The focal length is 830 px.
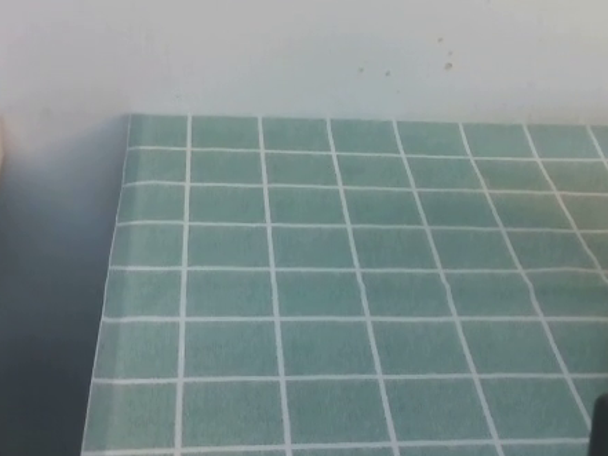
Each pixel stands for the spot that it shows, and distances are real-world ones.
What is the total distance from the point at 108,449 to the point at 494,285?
0.255 metres

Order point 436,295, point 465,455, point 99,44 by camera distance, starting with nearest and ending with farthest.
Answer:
point 465,455
point 436,295
point 99,44

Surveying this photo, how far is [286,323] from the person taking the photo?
0.475 meters

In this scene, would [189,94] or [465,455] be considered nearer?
[465,455]

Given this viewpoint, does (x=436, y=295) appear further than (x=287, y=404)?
Yes

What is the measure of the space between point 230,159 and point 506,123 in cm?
23.9

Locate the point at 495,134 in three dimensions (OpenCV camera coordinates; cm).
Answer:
(15.7, -7.7, 67.8)

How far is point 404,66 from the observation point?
0.648 m

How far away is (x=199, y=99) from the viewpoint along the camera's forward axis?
25.55 inches

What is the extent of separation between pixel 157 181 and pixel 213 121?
3.70 inches

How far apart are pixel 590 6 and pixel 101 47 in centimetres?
36.6

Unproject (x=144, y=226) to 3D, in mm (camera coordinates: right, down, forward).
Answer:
(-102, -1, 539)

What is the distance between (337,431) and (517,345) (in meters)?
0.128

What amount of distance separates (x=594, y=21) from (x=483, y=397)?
1.127 ft

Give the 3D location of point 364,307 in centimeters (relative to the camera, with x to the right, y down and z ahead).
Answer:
(3.6, 4.8, 49.1)

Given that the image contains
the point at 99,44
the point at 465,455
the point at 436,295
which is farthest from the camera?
the point at 99,44

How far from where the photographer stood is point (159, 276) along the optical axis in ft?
1.638

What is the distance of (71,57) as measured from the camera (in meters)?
0.617

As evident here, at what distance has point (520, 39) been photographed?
64.3cm

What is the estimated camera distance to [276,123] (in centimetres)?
66.1

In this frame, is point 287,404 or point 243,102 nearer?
point 287,404

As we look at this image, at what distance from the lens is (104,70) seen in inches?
24.65

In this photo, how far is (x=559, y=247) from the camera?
0.558 m
